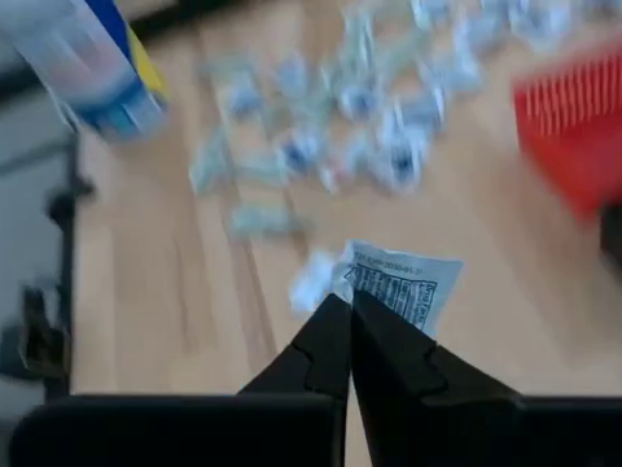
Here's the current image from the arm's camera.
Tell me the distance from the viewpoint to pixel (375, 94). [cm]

43.8 cm.

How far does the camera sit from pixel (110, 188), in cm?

46.9 cm.

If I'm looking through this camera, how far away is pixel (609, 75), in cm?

33.1 cm.

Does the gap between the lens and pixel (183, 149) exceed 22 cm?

Yes.

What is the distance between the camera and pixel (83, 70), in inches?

15.9 in.

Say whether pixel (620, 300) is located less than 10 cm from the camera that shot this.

No.

